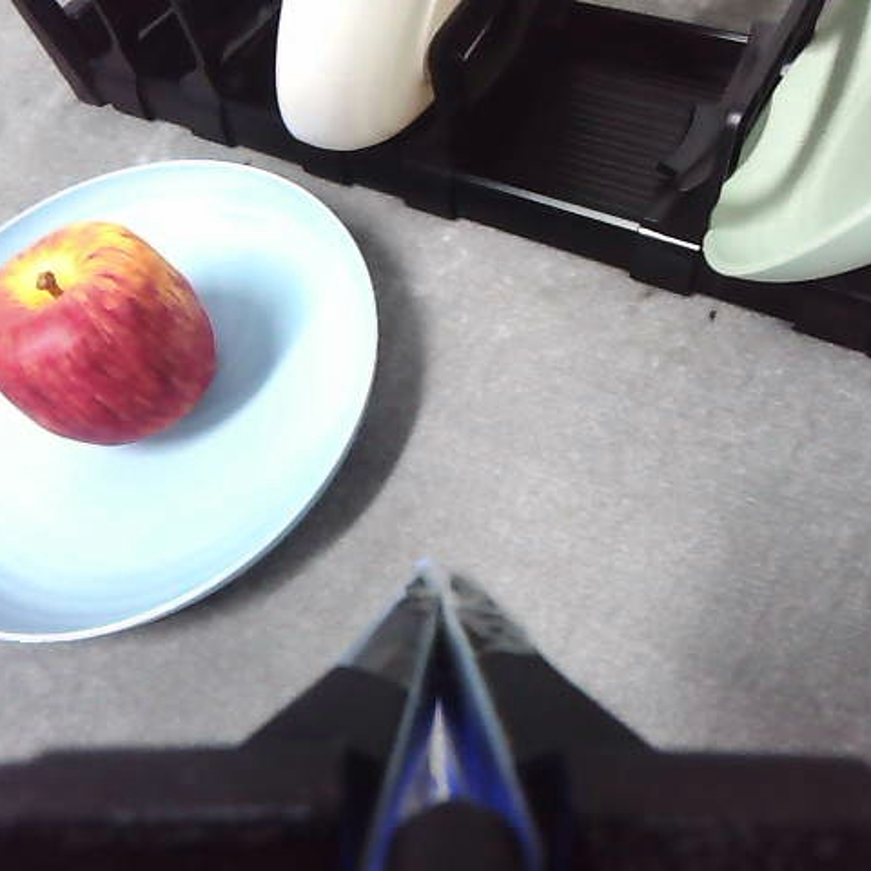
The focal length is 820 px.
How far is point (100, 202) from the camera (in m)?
0.347
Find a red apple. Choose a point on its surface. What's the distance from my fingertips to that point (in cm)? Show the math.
Where the fingertips would meet: pixel (440, 590), depth ~ 13.4 cm
Red apple: pixel (93, 331), depth ~ 25.3 cm
Ahead = object depth - fingertip depth = 25.3 - 13.4 = 11.9 cm
Right of the fingertips ~ -10.7 cm
Down from the fingertips ~ -5.7 cm
Straight-line distance = sqrt(ahead**2 + right**2 + down**2) = sqrt(11.9**2 + (-10.7)**2 + (-5.7)**2) = 17.0 cm
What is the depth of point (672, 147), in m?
0.329
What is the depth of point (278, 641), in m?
0.267
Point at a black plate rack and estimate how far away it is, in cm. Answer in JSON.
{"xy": [608, 147], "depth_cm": 33.5}
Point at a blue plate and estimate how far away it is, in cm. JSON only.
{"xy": [283, 347], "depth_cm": 31.8}
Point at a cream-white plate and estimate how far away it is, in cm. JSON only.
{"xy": [356, 62], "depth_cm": 23.9}
